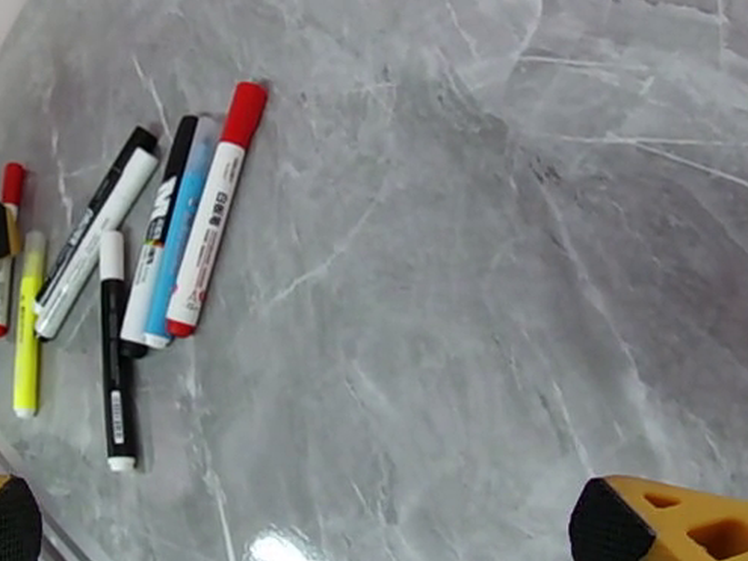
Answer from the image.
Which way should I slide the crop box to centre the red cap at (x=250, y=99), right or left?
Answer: Left.
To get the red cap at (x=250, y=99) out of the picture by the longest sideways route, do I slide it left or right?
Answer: Right.
